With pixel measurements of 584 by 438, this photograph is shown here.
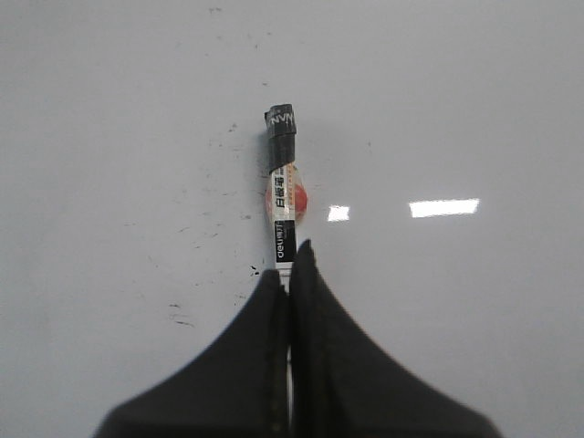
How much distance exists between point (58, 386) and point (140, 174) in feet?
0.54

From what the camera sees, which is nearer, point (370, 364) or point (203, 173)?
point (370, 364)

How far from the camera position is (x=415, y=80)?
0.34m

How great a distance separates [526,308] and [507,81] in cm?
16.7

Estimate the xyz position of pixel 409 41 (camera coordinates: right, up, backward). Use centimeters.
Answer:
(8.9, 12.1, -34.5)

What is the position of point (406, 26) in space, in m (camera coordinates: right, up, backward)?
(0.087, 0.133, -0.346)

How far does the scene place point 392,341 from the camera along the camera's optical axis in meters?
0.32

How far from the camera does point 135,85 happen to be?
0.34 m

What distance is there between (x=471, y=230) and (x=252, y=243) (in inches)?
6.31

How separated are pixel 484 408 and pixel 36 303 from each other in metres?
0.33

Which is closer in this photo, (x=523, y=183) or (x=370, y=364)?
(x=370, y=364)

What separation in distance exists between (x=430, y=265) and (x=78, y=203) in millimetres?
264

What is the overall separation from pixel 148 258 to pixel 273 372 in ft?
0.92

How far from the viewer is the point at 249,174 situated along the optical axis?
337 millimetres

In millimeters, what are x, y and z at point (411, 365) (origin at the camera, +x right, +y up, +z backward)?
(84, -118, -318)

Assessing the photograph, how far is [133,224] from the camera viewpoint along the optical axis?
334 millimetres

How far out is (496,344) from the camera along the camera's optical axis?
1.038 feet

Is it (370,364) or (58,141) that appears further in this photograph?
(58,141)

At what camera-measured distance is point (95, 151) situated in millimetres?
340

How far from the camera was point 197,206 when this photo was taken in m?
0.34

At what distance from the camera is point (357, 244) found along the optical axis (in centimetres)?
32.9
